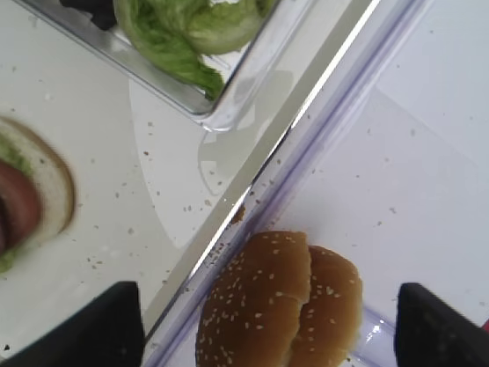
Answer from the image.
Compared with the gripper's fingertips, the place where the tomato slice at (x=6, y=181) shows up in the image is higher.
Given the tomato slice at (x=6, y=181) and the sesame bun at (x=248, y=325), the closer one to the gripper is the sesame bun.
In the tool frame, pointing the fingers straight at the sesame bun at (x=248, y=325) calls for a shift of 0.9 cm to the left and 4.6 cm down.
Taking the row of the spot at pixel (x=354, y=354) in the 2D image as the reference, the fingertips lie above it.
